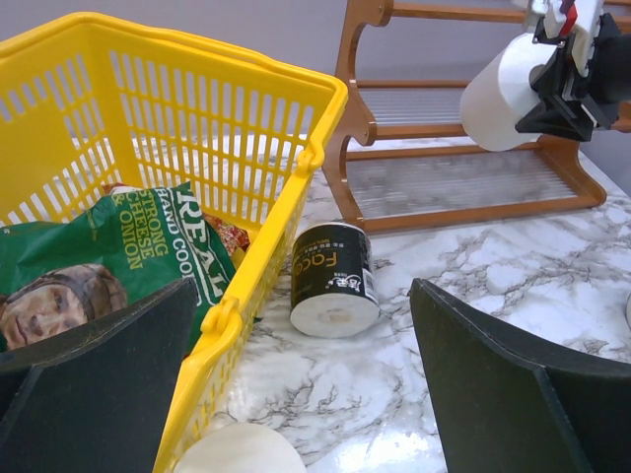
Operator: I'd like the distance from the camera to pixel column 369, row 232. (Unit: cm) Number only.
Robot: 59.1
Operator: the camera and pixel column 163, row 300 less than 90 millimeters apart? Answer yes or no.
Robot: no
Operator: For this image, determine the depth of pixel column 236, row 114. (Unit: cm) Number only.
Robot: 46.5
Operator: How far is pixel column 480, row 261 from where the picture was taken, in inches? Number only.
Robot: 23.3
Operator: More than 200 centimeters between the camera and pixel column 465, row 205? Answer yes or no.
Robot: no
